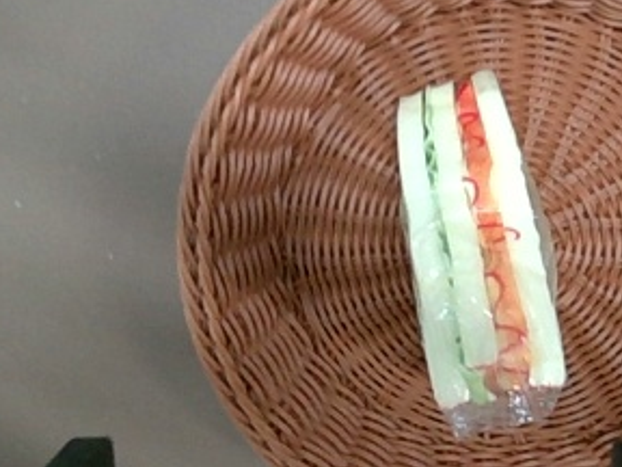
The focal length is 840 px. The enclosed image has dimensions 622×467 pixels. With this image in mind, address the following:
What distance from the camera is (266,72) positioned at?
0.363 m

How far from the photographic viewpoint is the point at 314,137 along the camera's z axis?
0.404 meters

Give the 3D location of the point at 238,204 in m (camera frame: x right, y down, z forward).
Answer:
(-0.032, -0.014, 0.390)

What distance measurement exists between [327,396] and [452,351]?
12.9 cm

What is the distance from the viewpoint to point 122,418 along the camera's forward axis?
0.459 metres

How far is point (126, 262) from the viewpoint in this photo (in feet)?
1.454

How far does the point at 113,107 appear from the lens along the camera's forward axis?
16.91 inches

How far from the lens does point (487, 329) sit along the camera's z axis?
11.77 inches

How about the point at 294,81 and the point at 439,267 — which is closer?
the point at 439,267

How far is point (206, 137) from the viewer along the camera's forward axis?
0.369 meters

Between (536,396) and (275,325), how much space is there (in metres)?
0.152

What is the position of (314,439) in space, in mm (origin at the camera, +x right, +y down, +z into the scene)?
(3, 95, 399)

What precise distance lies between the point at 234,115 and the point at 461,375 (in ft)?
0.486

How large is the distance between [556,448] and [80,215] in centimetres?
26.5

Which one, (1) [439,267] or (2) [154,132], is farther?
(2) [154,132]

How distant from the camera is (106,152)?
43.4 centimetres

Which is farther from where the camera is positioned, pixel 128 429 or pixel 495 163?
pixel 128 429

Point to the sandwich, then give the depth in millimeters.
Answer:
(478, 251), 317 millimeters
